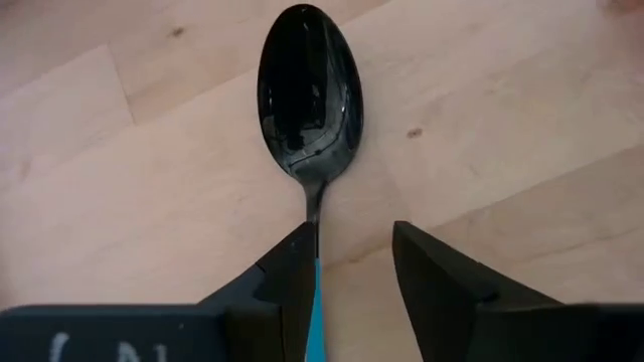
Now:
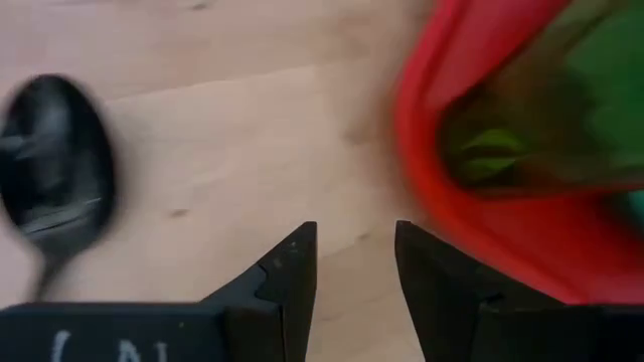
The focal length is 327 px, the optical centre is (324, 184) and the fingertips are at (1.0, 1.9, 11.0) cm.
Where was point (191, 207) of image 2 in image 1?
[425, 126]
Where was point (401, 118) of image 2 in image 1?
out of view
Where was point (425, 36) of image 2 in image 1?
out of view
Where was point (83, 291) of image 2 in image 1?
[346, 213]
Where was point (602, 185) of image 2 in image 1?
out of view
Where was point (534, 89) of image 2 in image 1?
out of view
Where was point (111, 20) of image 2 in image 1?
out of view
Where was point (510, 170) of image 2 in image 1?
out of view
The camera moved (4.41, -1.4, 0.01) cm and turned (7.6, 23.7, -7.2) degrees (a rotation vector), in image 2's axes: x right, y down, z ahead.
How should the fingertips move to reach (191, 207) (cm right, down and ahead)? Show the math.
In image 1: (425, 126)
Lens distortion: small
Without the rotation = (425, 126) rotated by (-7.6, -23.7, 7.2) degrees = (290, 176)
Parallax in x = 290 - 191 = 99 px
Pixels from centre = 290 - 324 = -34 px
Depth = (focal length * move right - pixels from centre * move ahead) / parallax = (327 * 4.41 - (-34) * 0.01) / 99 = (1442.07 - (-0.34)) / 99 = 1442.41 / 99 = 14.6 cm
Right of the camera = (x - centre x) * depth / focal length = (191 - 324) * 14.6 / 327 = -5.9 cm
Down from the camera = (y - centre y) * depth / focal length = (207 - 184) * 14.6 / 327 = 1.0 cm
From the fingertips = (right, down, depth) - fingertips = (-5.9, 1.0, 14.6) - (1.0, 1.9, 11.0) = (-6.9, -0.9, 3.6) cm
Would the fingertips close on that exact spot? no
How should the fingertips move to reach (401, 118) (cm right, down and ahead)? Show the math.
In image 1: out of view, so can't triangulate
Estimated depth: about 15.8 cm
Right of the camera = (x - centre x) * depth / focal length = (401 - 324) * 15.8 / 327 = 3.7 cm
Down from the camera = (y - centre y) * depth / focal length = (118 - 184) * 15.8 / 327 = -3.2 cm
From the fingertips = (right, down, depth) - fingertips = (3.7, -3.2, 15.8) - (1.0, 1.9, 11.0) = (2.7, -5.1, 4.8) cm
Would the fingertips close on that exact spot? no
